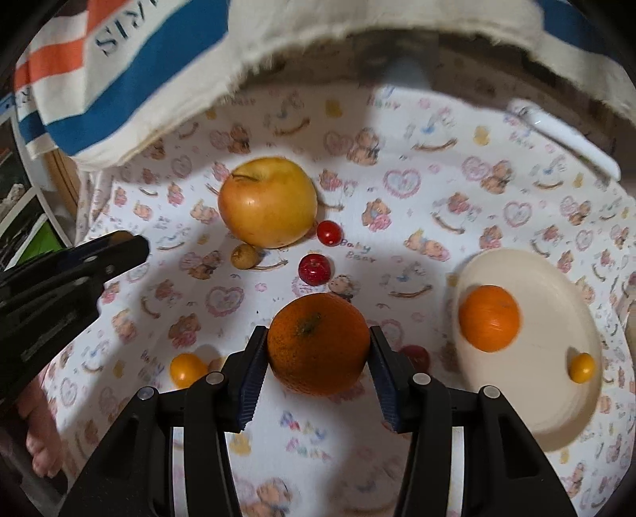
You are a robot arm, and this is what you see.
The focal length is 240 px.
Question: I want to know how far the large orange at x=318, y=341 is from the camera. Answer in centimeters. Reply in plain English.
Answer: Somewhere near 9.2cm.

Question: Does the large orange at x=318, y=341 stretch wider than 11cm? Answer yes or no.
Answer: no

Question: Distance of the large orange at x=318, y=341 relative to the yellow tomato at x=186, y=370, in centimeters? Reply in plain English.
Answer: Best guess: 10.6cm.

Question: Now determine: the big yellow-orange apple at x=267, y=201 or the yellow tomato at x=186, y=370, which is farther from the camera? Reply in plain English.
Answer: It's the big yellow-orange apple.

